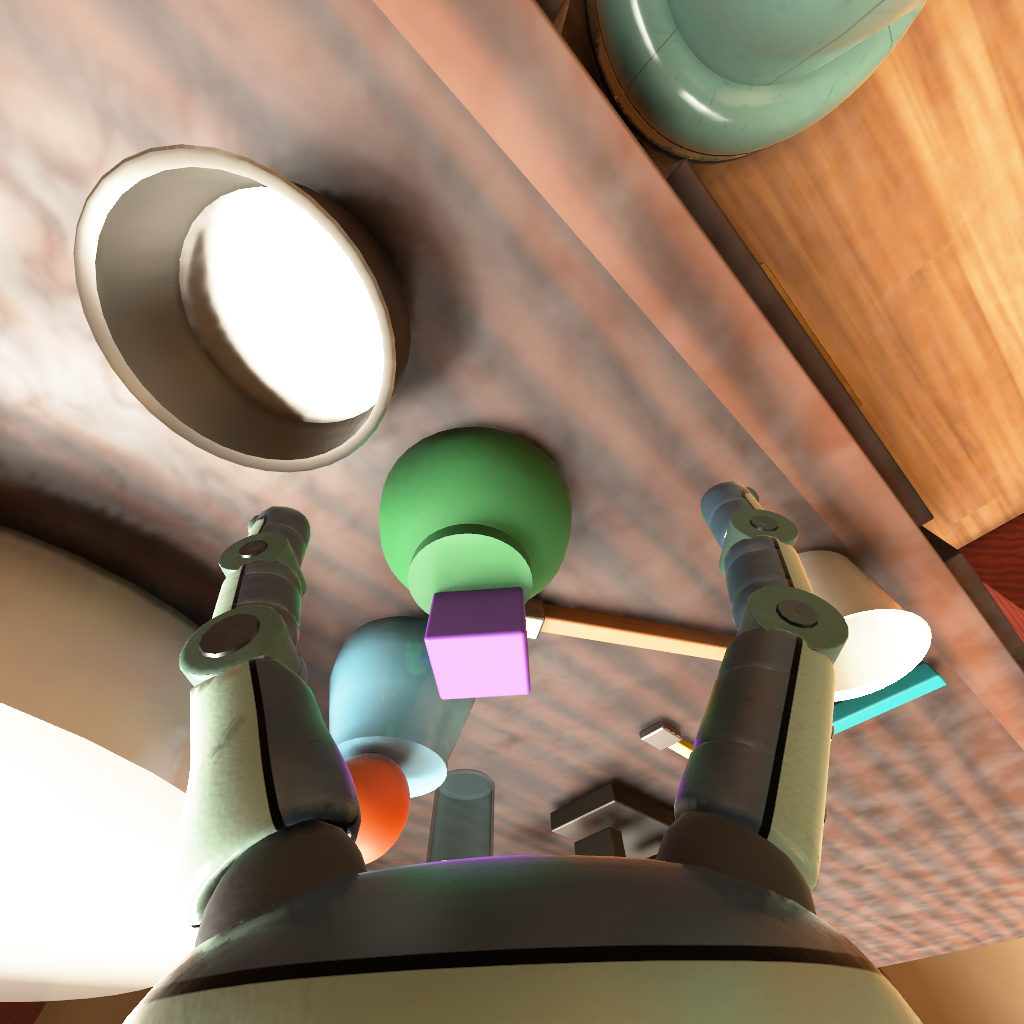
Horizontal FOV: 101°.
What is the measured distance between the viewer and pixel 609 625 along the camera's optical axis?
294mm

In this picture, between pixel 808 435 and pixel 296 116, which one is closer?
pixel 296 116

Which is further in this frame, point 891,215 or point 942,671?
point 891,215

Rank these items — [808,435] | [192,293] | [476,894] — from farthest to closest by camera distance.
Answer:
[808,435] → [192,293] → [476,894]

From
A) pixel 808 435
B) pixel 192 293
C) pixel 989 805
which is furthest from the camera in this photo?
pixel 989 805

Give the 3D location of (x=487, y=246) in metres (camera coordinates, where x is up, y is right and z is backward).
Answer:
(0.116, -0.011, -0.183)

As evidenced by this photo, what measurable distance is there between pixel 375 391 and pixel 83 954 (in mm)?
446

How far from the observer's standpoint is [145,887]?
23.7 centimetres

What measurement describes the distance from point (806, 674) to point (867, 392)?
4.275ft

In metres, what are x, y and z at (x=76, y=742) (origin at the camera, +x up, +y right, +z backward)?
(-0.112, -0.211, -0.204)

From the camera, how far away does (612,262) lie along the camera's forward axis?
0.187m

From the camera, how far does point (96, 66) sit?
0.152m

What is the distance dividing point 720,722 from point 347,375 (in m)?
0.213

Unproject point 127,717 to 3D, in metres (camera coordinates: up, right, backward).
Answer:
(-0.110, -0.206, -0.225)

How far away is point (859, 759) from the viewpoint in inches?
16.53

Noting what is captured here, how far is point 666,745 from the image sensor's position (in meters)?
0.383

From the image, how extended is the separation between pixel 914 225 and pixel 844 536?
99.9 cm

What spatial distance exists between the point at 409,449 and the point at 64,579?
0.698 ft

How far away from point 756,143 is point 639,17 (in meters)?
0.245

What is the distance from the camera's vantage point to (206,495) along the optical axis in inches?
9.76

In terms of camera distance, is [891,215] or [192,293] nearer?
[192,293]

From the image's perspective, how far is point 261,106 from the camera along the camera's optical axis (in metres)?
0.158

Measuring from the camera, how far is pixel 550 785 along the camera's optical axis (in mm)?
439
